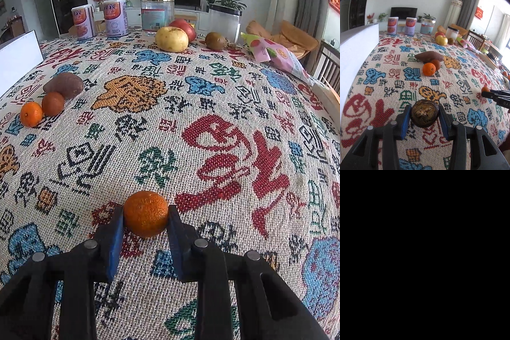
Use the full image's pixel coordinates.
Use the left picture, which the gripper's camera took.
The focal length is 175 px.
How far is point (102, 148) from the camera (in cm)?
16.5
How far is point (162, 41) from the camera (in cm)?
28.1
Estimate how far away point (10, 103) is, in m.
0.241
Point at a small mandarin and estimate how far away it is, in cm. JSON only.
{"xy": [146, 213], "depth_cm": 10.7}
